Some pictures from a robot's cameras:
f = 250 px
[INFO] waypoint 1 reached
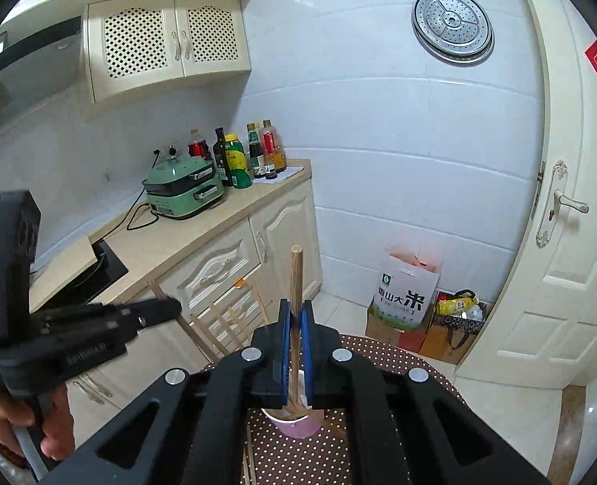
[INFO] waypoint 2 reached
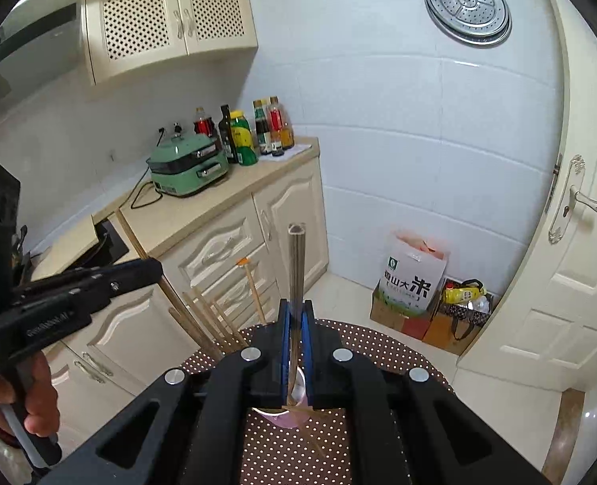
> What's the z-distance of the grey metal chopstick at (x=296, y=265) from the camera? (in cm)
9.4
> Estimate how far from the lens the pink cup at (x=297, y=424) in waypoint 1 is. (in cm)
23.8
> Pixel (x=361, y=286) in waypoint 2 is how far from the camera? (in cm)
137.7
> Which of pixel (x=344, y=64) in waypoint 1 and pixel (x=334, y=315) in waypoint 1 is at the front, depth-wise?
pixel (x=344, y=64) in waypoint 1
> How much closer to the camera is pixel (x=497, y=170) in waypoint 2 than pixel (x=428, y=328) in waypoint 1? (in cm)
32.8
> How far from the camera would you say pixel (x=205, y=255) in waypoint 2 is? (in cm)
75.0
